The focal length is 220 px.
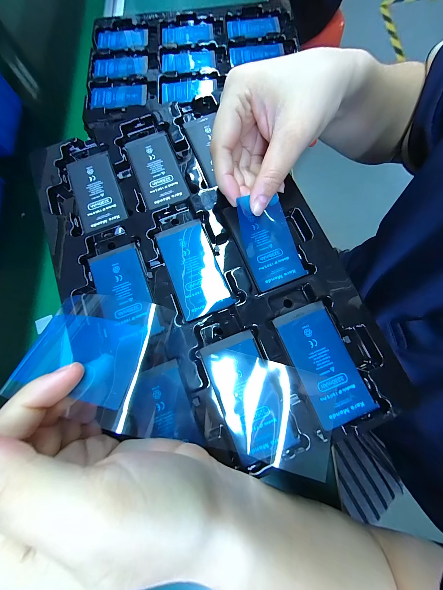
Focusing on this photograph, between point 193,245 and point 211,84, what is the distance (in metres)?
0.318

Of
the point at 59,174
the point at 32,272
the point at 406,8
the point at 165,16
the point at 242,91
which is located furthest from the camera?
the point at 406,8

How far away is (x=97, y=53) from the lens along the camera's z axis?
331 millimetres

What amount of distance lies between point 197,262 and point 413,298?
186mm

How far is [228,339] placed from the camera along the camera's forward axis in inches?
7.03

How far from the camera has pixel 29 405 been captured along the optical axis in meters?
0.093

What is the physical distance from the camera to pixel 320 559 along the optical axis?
0.496 ft

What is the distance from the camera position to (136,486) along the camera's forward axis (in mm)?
81

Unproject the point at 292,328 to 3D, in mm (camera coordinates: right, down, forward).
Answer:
(56, 26, 178)

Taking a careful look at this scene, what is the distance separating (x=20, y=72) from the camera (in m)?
0.578

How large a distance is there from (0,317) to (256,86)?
52.4 cm

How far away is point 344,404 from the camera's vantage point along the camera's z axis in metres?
0.166

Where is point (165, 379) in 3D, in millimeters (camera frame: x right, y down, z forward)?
(-44, 65, 172)

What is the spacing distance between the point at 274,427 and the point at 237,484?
0.046 m

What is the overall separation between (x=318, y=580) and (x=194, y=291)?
0.199 m

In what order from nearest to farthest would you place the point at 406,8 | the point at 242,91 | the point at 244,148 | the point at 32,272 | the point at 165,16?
the point at 242,91 → the point at 244,148 → the point at 165,16 → the point at 32,272 → the point at 406,8

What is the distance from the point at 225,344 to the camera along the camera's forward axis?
0.178 meters

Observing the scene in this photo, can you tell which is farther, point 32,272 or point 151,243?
point 32,272

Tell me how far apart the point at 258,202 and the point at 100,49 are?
42.7 cm

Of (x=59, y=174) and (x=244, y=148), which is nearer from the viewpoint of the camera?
(x=244, y=148)

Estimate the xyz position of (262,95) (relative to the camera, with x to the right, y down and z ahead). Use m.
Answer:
(0.026, -0.132, 0.139)

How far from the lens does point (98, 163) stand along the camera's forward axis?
0.689 ft

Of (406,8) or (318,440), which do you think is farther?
(406,8)
